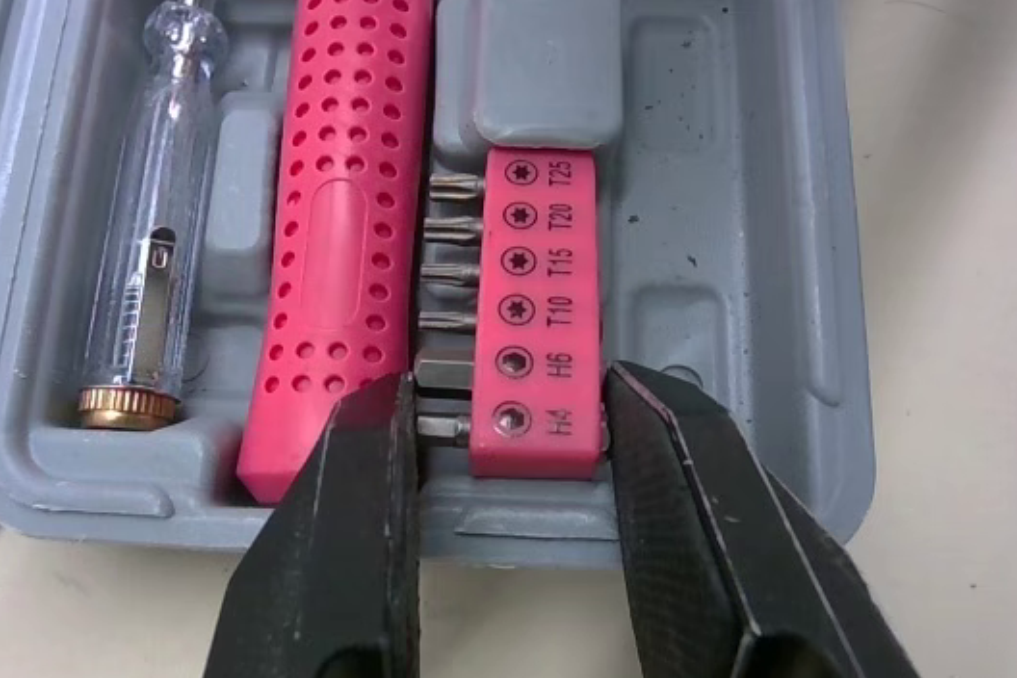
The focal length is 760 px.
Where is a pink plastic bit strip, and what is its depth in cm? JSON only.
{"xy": [536, 413], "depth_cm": 9.4}
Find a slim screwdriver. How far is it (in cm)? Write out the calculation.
Pixel: (147, 278)
Opposite edges: (124, 156), (208, 168)
Span in the image = sqrt((208 - 124)**2 + (168 - 156)**2) = 85 px
Actual span ~ 1.3 cm
Depth = focal length * actual span / span in the image = 760 * 1.3 / 85 = 11.6 cm
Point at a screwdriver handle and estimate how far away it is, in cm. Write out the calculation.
Pixel: (361, 45)
Opposite edges: (277, 189), (416, 207)
Span in the image = sqrt((416 - 277)**2 + (207 - 189)**2) = 140 px
Actual span ~ 2.0 cm
Depth = focal length * actual span / span in the image = 760 * 2.0 / 140 = 10.9 cm
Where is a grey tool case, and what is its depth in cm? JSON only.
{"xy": [651, 31], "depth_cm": 12.3}
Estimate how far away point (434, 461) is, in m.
0.101
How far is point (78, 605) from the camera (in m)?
0.113
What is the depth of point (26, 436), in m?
0.101
